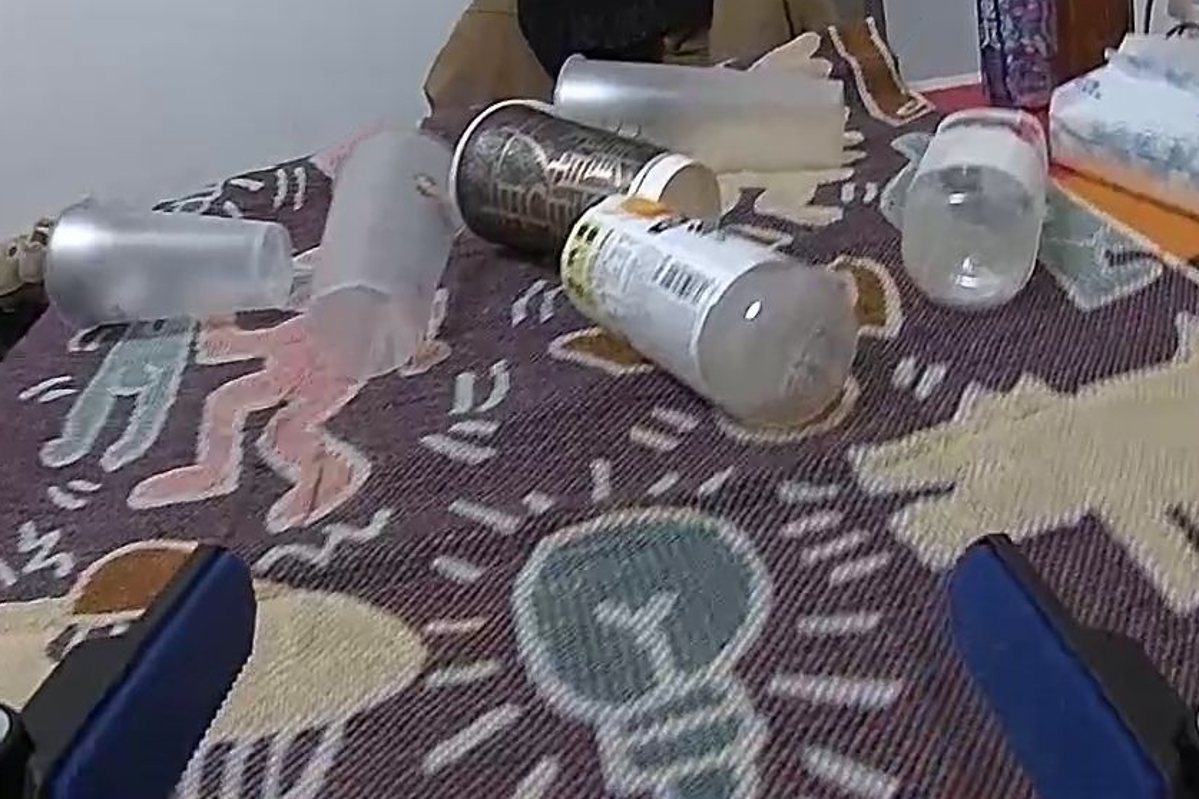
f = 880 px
[request] A person stands opposite the camera, facing it. Is 'reach left from the tissue pack at pixel (1136, 128)' the right advice for getting the dark can at pixel (530, 172)?
[reply] No
[request] Splitting the image with a vertical line between the dark can at pixel (530, 172) and the tissue pack at pixel (1136, 128), is the dark can at pixel (530, 172) in the right or left part?
[reply] Left
